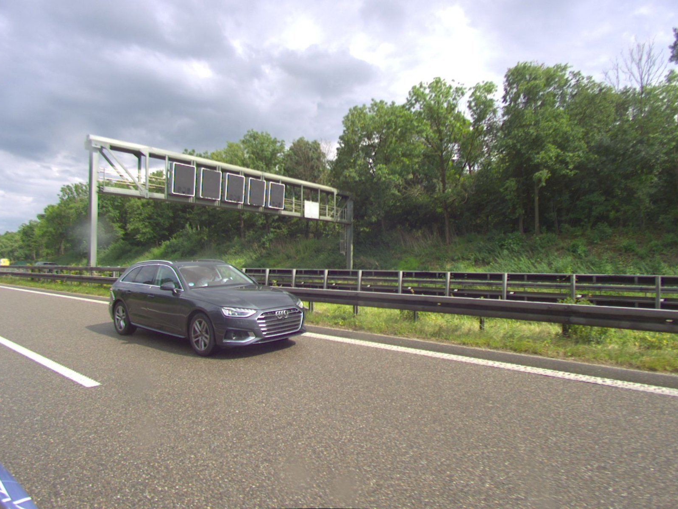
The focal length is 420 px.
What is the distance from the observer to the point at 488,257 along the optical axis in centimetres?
3377

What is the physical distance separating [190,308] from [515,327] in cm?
564

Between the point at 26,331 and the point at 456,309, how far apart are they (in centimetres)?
867

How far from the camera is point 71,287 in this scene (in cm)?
2049

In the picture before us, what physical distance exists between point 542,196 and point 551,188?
37.7 inches

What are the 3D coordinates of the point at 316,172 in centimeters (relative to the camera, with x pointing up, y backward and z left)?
(1050, -5593, 304)

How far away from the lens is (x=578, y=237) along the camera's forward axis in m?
32.8

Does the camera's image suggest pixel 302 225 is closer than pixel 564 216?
No

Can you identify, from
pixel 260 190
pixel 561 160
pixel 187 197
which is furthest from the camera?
pixel 561 160

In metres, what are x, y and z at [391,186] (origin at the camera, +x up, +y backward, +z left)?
(6.18, -39.74, -4.86)

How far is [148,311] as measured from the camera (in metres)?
7.34

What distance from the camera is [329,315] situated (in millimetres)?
9729

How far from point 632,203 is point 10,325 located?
38044mm

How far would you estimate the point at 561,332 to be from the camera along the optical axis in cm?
740

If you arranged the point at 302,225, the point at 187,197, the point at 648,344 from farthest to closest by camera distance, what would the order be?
the point at 302,225 > the point at 187,197 > the point at 648,344

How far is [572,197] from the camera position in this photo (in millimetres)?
36053

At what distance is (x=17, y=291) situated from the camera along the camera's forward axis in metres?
20.6

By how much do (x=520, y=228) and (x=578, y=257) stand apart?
8716 millimetres

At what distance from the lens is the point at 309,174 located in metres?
56.9

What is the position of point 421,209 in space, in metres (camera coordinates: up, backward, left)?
(4.30, -41.87, -8.06)

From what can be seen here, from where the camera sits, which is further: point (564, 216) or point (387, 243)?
point (387, 243)

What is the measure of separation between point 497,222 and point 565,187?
5725mm

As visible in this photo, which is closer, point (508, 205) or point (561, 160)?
point (561, 160)
